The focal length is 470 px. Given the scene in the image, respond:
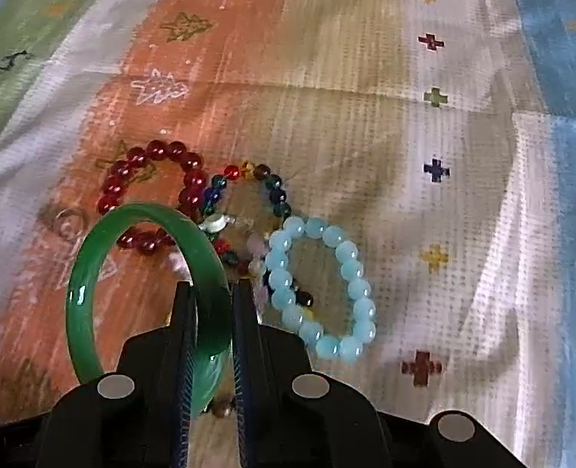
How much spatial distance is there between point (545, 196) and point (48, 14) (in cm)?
43.3

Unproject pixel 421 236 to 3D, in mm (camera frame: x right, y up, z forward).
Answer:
(73, -2, 249)

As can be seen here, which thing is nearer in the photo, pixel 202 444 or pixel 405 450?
pixel 405 450

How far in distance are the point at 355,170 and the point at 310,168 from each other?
0.088 feet

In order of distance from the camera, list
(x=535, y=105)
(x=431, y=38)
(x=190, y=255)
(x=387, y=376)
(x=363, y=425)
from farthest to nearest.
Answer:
(x=431, y=38)
(x=535, y=105)
(x=387, y=376)
(x=190, y=255)
(x=363, y=425)

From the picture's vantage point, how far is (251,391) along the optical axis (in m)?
0.079

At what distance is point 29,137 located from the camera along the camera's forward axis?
0.289m

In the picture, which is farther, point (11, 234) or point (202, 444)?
point (11, 234)

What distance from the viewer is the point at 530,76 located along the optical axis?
0.983ft

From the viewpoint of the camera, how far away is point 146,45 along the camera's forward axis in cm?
33.1

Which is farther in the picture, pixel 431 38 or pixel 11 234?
pixel 431 38

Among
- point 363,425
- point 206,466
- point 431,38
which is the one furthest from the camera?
point 431,38

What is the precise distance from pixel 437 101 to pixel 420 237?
101 mm

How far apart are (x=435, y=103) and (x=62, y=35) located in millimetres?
307

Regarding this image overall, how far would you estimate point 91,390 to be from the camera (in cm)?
7.4

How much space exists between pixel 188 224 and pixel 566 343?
0.696ft

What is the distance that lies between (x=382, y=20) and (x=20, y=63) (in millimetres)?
299

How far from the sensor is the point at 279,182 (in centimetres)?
26.6

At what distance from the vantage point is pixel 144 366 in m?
0.087

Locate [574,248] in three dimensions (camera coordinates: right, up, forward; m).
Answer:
(0.172, -0.013, 0.241)

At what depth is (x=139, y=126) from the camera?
29.5cm

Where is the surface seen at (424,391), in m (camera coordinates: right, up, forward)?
(0.068, -0.077, 0.213)

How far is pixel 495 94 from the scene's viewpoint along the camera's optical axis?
292mm
